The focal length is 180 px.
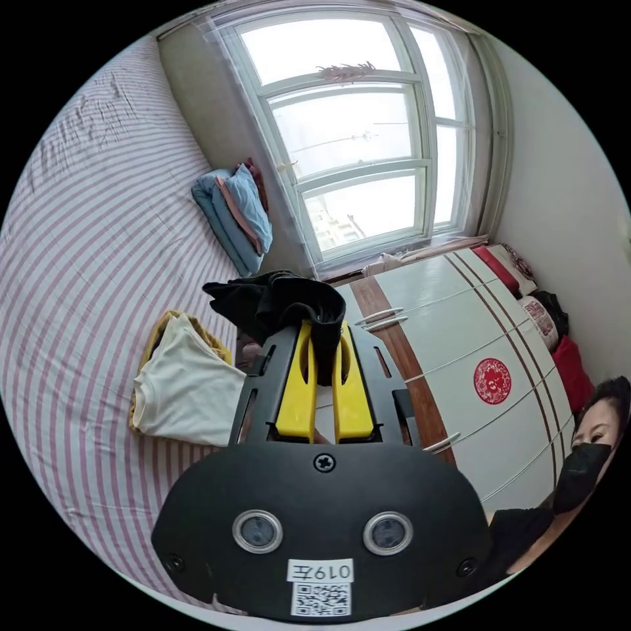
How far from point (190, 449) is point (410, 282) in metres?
1.801

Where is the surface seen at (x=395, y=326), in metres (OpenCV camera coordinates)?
(0.589, 0.046, 1.336)

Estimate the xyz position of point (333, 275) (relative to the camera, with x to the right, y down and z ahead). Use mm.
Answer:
(176, -496, 2028)

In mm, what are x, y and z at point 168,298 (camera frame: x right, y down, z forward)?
(-489, -70, 488)

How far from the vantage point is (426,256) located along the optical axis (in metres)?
1.749

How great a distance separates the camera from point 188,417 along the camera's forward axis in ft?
1.123

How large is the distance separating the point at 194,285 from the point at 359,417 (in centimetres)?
77.2

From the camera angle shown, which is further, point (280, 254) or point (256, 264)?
point (280, 254)

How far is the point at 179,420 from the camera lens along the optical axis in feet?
1.022

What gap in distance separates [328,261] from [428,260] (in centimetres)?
109.3

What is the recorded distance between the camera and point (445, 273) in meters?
1.469

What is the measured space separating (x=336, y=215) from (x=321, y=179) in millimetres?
493

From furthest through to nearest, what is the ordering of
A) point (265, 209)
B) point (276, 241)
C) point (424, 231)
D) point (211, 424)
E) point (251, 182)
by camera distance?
point (424, 231)
point (276, 241)
point (265, 209)
point (251, 182)
point (211, 424)

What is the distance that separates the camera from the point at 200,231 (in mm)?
712

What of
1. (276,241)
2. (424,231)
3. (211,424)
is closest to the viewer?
(211,424)

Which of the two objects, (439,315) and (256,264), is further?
(439,315)

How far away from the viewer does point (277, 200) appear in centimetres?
123.7

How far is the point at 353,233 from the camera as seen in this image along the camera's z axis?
2.067 metres

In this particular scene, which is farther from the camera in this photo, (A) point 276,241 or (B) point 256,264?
(A) point 276,241

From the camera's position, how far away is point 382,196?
1.723 m

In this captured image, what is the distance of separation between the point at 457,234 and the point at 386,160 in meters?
1.424

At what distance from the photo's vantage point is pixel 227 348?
2.410 ft

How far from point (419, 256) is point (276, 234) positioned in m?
1.501
